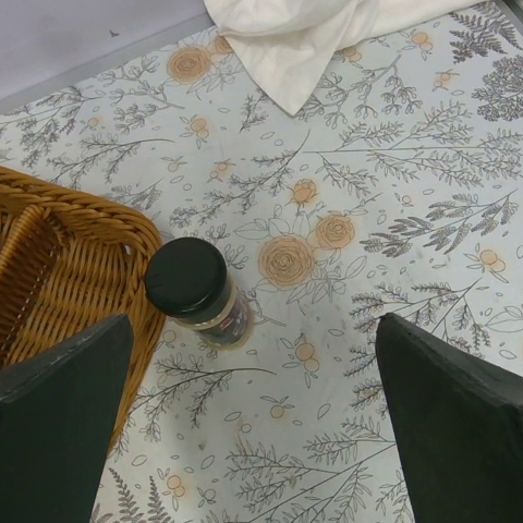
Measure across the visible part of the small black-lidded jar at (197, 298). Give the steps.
Real size ~ 3.5 cm
Edges: (175, 321), (226, 270)
Apparent size = sqrt((226 - 175)**2 + (321 - 270)**2) = 72 px
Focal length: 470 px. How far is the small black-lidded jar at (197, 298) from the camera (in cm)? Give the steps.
Depth = focal length * real size / apparent size = 470 * 3.5 / 72 = 22.8 cm
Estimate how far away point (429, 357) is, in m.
0.103
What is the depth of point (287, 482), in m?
0.287
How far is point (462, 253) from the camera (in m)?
0.319
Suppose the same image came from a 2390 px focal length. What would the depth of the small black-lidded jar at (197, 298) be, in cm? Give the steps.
Depth = focal length * real size / apparent size = 2390 * 3.5 / 72 = 116.2 cm
